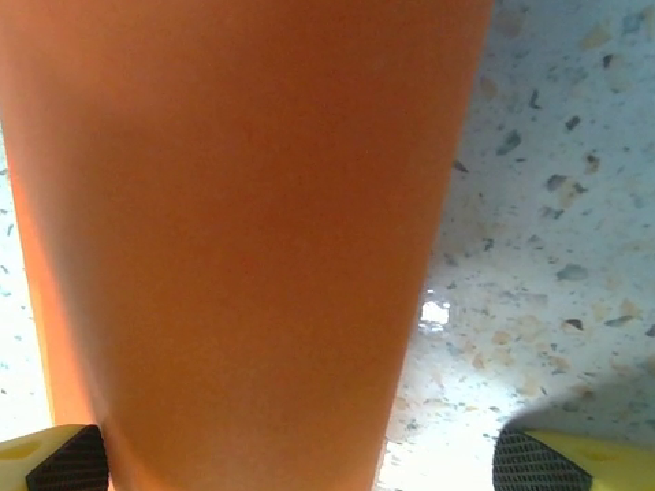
lens-to-spot at (x=438, y=484) distance: 100 millimetres
estimated depth of the spot at (x=564, y=207): 73 millimetres
camera depth of the spot at (x=611, y=141): 68 millimetres
depth to the spot at (x=29, y=305): 115 millimetres
viewer distance to the spot at (x=342, y=402): 88 millimetres
camera range to the spot at (x=424, y=368): 90 millimetres
the spot at (x=648, y=235) distance from lens: 71 millimetres
